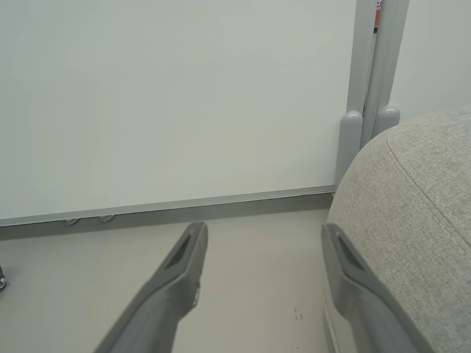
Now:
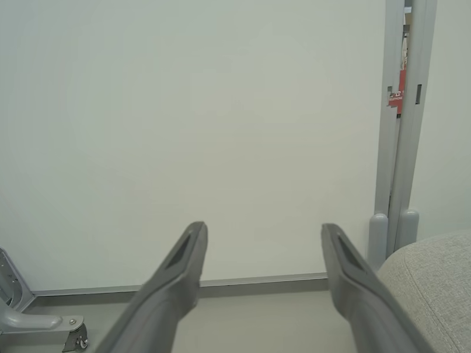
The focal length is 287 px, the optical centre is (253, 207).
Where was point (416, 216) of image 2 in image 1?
[396, 114]
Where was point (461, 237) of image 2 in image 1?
[469, 106]
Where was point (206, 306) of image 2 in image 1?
[149, 235]
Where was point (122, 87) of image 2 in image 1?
out of view
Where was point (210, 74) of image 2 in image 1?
out of view
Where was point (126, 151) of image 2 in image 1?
[2, 21]
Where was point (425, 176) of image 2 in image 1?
[411, 60]
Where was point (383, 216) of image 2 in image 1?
[357, 115]
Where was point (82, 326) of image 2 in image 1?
out of view
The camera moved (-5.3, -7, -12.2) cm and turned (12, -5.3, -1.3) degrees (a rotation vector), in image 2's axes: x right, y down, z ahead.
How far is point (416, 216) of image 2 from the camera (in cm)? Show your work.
Match in image 1: (396, 114)
Lens distortion: small
With the camera's turn undone = (396, 114) rotated by (-12, 5.3, 1.3) degrees = (425, 178)
Disparity in y = 178 - 216 = -38 px
Pixels from centre = 178 - 207 = -29 px
Depth = (focal length * move down - pixels from centre * move ahead) / disparity = (287 * (-7) - (-29) * (-12.2)) / (-38) = (-2009 - 353.8) / (-38) = -2362.8 / (-38) = 62.2 cm
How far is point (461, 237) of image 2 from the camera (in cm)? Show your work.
Match in image 1: (469, 106)
Lens distortion: too large to triangulate
Estimated depth ~ 35.8 cm
